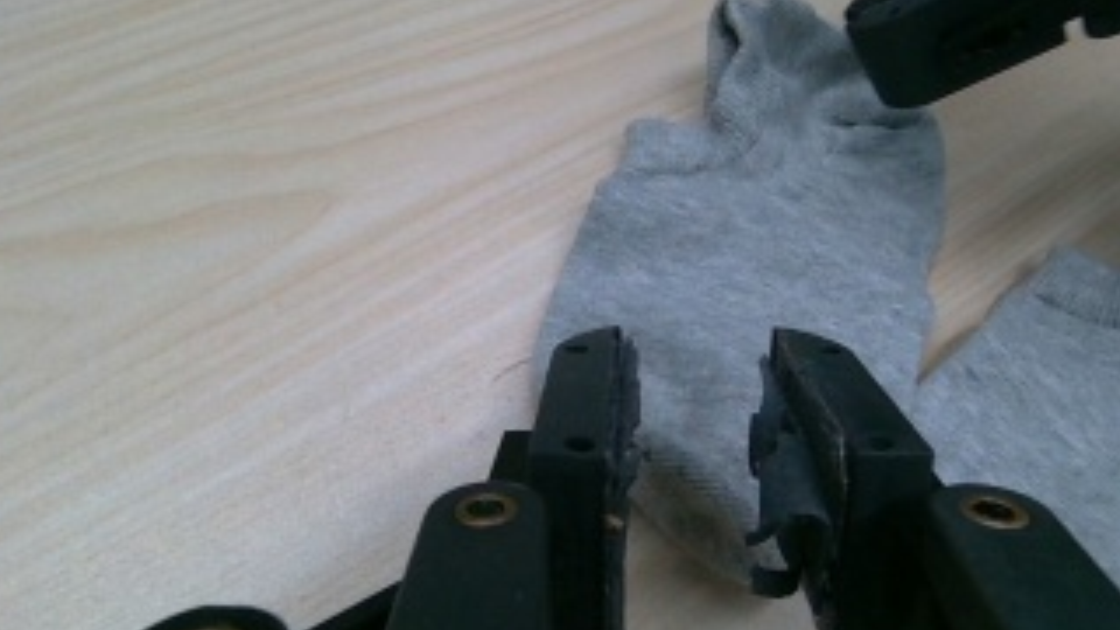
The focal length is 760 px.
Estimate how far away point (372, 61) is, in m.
0.19
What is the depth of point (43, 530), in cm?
12.3
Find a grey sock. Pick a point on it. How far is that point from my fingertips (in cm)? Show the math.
Where the fingertips would meet: pixel (698, 407), depth ≈ 11.4 cm
Grey sock: pixel (764, 225), depth ≈ 17.7 cm
Forward = object depth − fingertip depth = 17.7 − 11.4 = 6.3 cm
Right of the fingertips ≈ 2.1 cm
Down from the fingertips ≈ -3.8 cm
Total distance = √(forward² + right² + down²) = √(6.3² + 2.1² + (-3.8)²) = 7.7 cm
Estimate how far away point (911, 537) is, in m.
0.07
